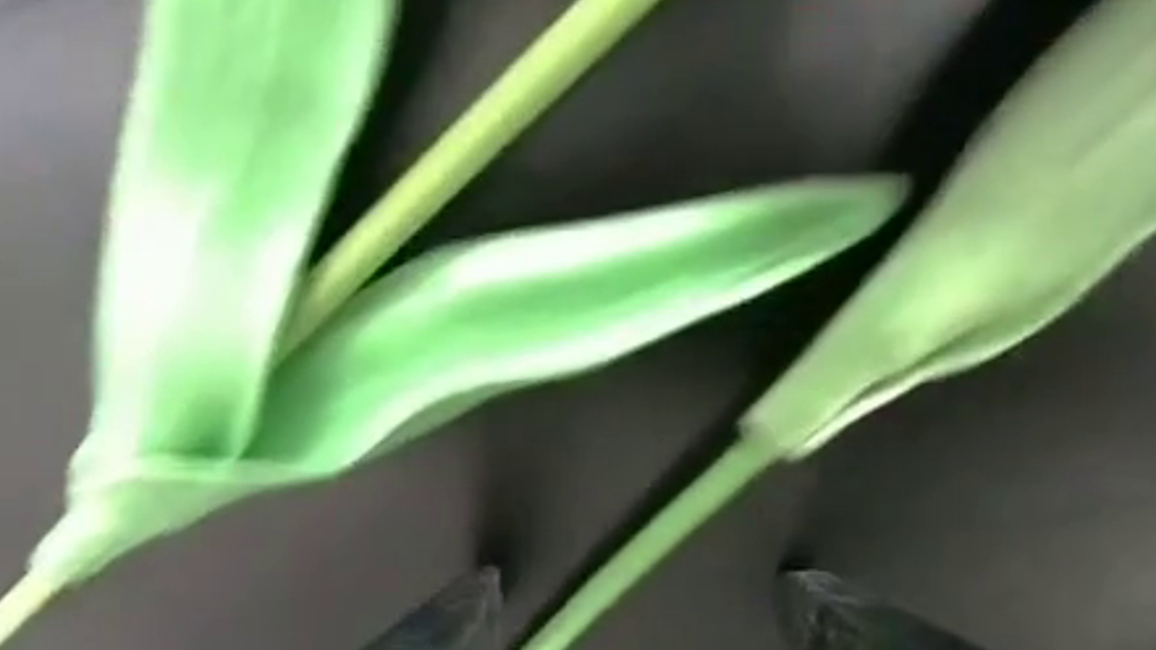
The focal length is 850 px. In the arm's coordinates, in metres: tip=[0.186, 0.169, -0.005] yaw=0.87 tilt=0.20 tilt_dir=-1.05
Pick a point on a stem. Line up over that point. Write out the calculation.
Stem: pixel (751, 457)
Going straight down, the gripper lands at: (664, 597)
Offset right in the image: about 0.008 m
Offset up in the image: about 0.023 m
Image right, in the arm's axes = (cos(yaw), sin(yaw)) = (cos(0.87), sin(0.87)) = (0.645, 0.764)
Image up, in the arm's axes = (-sin(yaw), cos(yaw)) = (-0.764, 0.645)
Move = offset right * image right + offset up * image up = 0.008 * (0.645, 0.764) + 0.023 * (-0.764, 0.645) = (-0.012, 0.021) m
New position = tip + move = (0.186, 0.169) + (-0.012, 0.021) = (0.174, 0.190) m
Length of the move = sqrt((-0.012)^2 + 0.021^2) = 0.024 m
Already lined up (within 0.02 m)? 0.024 >= 0.02, so no
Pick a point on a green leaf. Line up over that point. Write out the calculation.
Green leaf: pixel (522, 307)
Going straight down, the gripper lands at: (664, 597)
Offset right in the image: about -0.017 m
Offset up in the image: about 0.040 m
Image right, in the arm's axes = (cos(yaw), sin(yaw)) = (cos(0.87), sin(0.87)) = (0.645, 0.764)
Image up, in the arm's axes = (-sin(yaw), cos(yaw)) = (-0.764, 0.645)
Move = offset right * image right + offset up * image up = -0.017 * (0.645, 0.764) + 0.040 * (-0.764, 0.645) = (-0.042, 0.013) m
New position = tip + move = (0.186, 0.169) + (-0.042, 0.013) = (0.144, 0.182) m
Length of the move = sqrt((-0.042)^2 + 0.013^2) = 0.044 m
Already lined up (within 0.02 m)? 0.044 >= 0.02, so no
